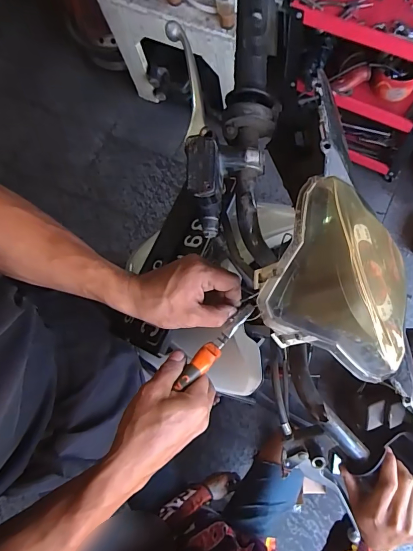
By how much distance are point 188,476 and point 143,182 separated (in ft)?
3.60

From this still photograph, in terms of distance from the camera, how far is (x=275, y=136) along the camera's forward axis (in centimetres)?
43.6

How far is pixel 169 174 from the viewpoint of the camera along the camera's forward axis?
5.096 ft

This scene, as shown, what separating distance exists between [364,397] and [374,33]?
1.01m

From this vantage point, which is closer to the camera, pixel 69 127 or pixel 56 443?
pixel 56 443

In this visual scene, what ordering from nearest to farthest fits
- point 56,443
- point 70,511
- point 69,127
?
point 70,511, point 56,443, point 69,127

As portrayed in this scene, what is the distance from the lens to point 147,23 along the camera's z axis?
1.30m

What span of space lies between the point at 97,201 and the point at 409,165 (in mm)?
1193

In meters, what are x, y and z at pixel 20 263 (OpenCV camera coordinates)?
(-0.181, -0.006, 0.414)

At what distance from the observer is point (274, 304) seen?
352mm

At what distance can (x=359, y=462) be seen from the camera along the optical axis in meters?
0.37

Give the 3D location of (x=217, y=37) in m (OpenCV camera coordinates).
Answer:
(0.059, -0.706, 1.217)

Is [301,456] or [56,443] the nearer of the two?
[301,456]

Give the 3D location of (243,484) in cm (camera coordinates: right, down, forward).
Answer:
(10.9, 57.7, 92.8)

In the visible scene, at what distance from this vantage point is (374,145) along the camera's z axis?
1375 millimetres

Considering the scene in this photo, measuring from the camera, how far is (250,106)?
0.37 metres

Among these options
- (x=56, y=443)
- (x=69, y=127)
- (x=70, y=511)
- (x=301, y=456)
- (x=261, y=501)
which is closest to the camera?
(x=70, y=511)

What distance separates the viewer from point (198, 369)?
15.87 inches

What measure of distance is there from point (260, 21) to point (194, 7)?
987 mm

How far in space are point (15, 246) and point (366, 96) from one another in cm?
121.6

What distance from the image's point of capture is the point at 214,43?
1.24m

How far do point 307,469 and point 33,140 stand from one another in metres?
1.68
